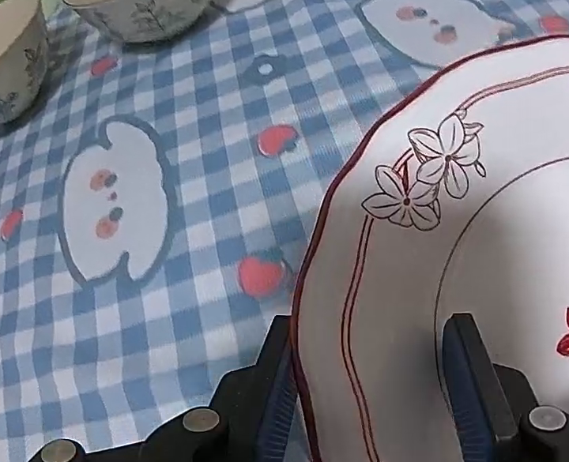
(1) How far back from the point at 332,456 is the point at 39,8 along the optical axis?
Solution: Around 8.1 inches.
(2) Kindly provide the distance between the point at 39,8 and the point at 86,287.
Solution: Around 8.4 inches.
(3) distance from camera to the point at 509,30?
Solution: Around 10.4 inches.
